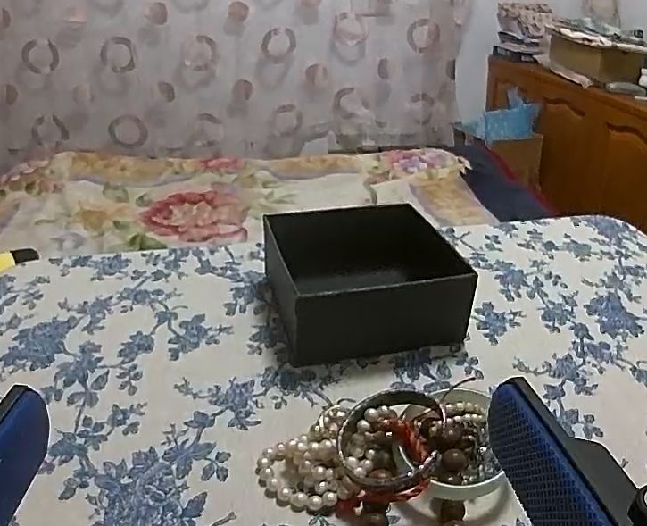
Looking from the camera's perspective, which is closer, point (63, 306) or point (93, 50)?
point (63, 306)

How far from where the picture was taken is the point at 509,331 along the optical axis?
407 mm

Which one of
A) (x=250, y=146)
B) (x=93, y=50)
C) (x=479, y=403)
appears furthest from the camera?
(x=250, y=146)

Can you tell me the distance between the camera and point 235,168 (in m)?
1.515

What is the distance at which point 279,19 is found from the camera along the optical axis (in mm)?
2050

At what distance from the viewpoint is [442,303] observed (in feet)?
1.214

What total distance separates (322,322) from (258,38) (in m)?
1.972

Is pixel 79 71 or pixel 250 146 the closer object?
pixel 79 71

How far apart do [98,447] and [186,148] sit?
6.726 feet

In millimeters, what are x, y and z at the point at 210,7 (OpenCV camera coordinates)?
(-432, -1004, 1965)

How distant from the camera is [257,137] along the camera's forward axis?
226.2cm

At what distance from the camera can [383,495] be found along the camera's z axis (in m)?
0.255

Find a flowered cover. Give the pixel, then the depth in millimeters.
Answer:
(216, 181), 1429 millimeters

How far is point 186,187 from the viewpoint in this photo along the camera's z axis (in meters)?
1.401

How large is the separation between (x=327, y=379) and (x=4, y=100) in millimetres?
2153

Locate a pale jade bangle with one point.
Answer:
(465, 482)

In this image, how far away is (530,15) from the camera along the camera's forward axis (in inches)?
83.48

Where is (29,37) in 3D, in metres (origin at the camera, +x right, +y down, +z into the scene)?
(-1.152, -0.892, 1.820)

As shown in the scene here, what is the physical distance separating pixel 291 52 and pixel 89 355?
1988mm
